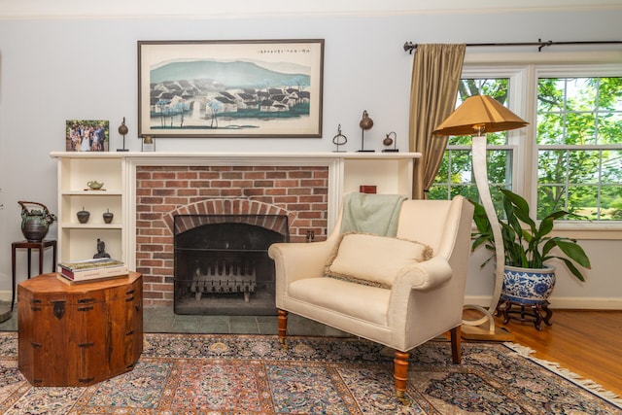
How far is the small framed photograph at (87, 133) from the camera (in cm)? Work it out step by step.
Edge pixels: (65, 135), (109, 135)
Physical size ≈ 38.3 cm
Size in pixels = 109 - 65 = 44 px
Focal length ≈ 350 px
Distance = focal length × physical size / size in pixels = 350 × 38.3 / 44 = 304.7 cm
